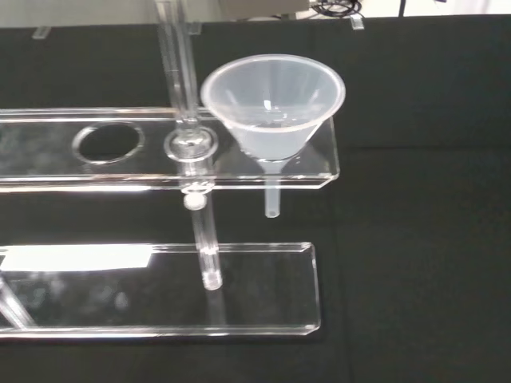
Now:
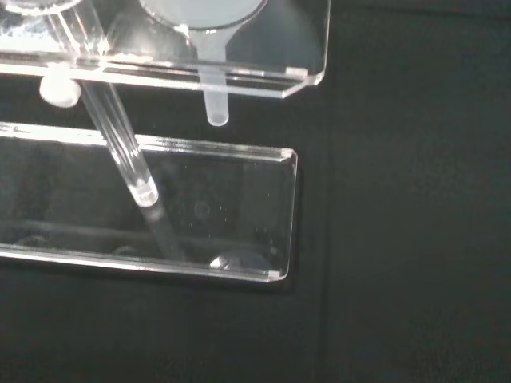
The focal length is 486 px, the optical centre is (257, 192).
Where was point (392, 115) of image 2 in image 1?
[374, 214]
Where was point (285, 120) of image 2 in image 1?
[301, 225]
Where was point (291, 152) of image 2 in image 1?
[309, 244]
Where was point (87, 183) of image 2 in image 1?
[169, 280]
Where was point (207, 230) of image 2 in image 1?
[258, 303]
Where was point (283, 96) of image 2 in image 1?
[318, 187]
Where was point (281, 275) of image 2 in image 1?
[315, 327]
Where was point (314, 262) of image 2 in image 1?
[337, 317]
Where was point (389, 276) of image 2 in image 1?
[392, 321]
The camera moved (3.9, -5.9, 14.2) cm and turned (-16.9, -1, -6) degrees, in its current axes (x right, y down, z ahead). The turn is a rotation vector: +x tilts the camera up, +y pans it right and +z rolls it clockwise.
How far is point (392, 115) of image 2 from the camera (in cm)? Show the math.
Match in image 1: (374, 214)
Lens distortion: small
Without the rotation = (374, 214) rotated by (16.9, 1, 6) degrees = (391, 81)
Disparity in y = 81 - 115 = -34 px
Pixels from centre = 81 - 192 = -111 px
Depth = (focal length * move down - pixels from centre * move ahead) / disparity = (486 * (-5.9) - (-111) * 14.2) / (-34) = (-2867.4 - (-1576.2)) / (-34) = -1291.2 / (-34) = 38.0 cm
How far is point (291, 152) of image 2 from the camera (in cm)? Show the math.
Match in image 1: (309, 244)
Lens distortion: small
Without the rotation = (309, 244) rotated by (16.9, 1, 6) degrees = (320, 105)
Disparity in y = 105 - 152 = -47 px
Pixels from centre = 105 - 192 = -87 px
Depth = (focal length * move down - pixels from centre * move ahead) / disparity = (486 * (-5.9) - (-87) * 14.2) / (-47) = (-2867.4 - (-1235.4)) / (-47) = -1632 / (-47) = 34.7 cm
